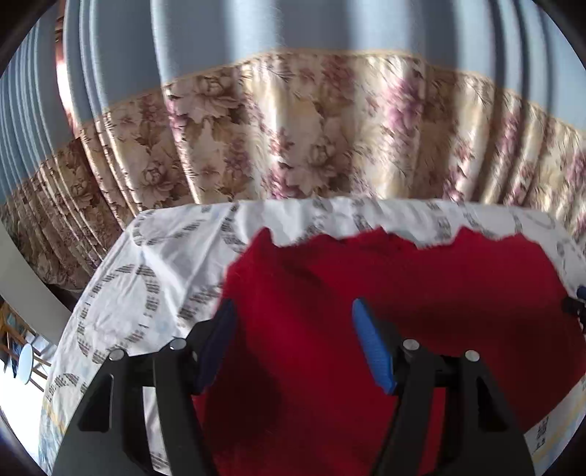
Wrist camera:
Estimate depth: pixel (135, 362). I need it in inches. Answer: 2.5 inches
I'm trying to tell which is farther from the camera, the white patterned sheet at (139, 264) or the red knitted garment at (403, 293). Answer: the white patterned sheet
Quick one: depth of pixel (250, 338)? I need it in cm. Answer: 15.9 centimetres
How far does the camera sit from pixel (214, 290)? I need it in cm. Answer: 24.0 centimetres
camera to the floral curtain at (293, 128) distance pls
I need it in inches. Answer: 15.4 inches
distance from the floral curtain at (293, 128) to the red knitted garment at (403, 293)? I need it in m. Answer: 0.349 metres
